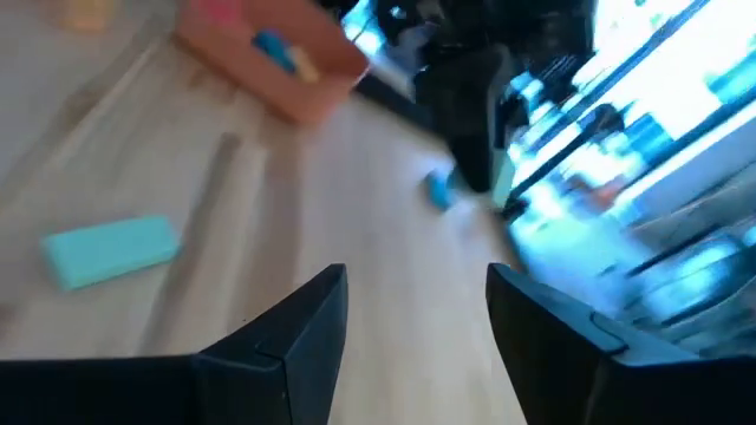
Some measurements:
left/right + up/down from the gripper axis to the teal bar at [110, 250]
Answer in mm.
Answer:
left: 168; down: 40
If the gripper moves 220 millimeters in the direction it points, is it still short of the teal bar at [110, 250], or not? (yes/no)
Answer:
no
